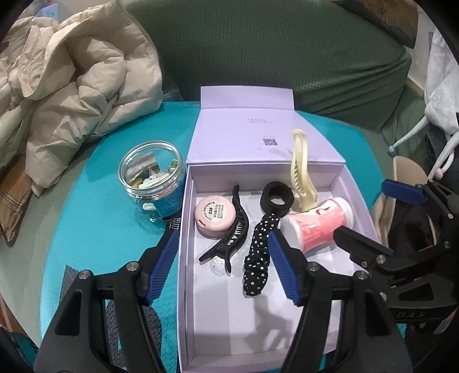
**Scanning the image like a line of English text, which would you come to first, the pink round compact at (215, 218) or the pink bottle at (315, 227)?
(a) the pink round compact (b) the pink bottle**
(a)

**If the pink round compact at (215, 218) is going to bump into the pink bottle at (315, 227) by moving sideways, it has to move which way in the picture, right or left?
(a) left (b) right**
(b)

